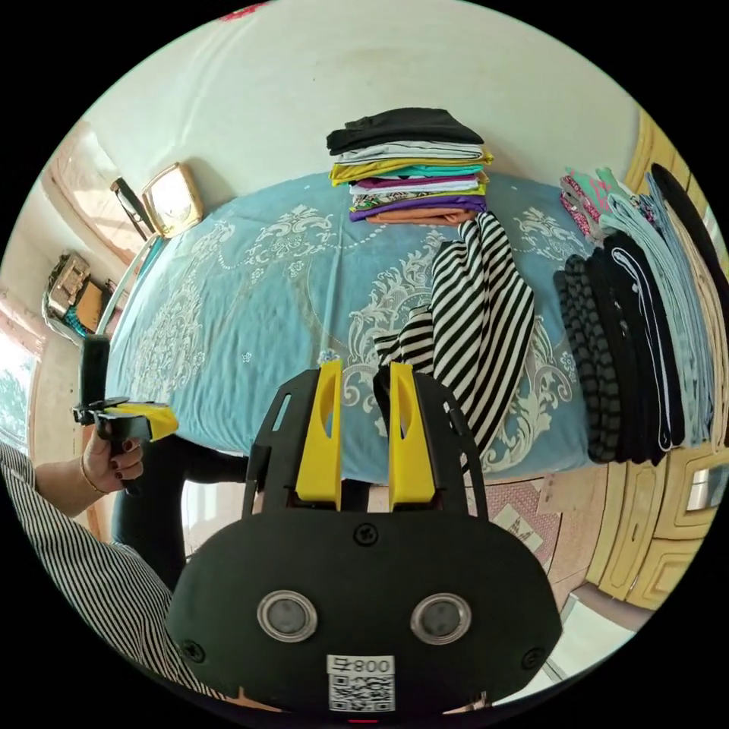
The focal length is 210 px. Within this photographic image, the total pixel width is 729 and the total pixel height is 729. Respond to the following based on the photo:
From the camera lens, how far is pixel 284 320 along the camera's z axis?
0.437 m

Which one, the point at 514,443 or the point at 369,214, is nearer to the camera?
the point at 514,443

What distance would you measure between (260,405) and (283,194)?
863mm

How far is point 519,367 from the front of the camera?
0.315 meters

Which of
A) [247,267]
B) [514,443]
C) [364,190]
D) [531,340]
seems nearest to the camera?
[514,443]

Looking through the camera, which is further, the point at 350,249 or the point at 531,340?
the point at 350,249

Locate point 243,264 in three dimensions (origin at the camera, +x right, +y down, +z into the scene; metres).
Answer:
(-0.384, -0.326, 0.543)

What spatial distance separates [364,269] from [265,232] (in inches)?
17.10

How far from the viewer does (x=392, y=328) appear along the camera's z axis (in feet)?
1.291

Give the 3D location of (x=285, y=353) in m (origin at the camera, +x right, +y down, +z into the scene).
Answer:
(-0.164, -0.034, 0.404)

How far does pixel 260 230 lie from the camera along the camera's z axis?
0.596 m

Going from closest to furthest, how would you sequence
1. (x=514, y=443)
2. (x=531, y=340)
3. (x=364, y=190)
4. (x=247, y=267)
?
(x=514, y=443) < (x=531, y=340) < (x=364, y=190) < (x=247, y=267)

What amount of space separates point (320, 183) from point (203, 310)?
663 mm

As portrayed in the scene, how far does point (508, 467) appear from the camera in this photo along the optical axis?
289mm

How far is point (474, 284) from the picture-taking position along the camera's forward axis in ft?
1.117

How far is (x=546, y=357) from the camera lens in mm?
330

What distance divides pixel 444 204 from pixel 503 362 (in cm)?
40.6

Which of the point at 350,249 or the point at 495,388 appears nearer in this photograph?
the point at 495,388

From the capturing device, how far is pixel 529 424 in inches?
11.45

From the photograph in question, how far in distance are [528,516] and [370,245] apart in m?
1.290

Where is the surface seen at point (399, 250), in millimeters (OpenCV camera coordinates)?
(76, -286, 462)

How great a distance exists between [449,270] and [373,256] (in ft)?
0.621

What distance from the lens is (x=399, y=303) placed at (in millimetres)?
411
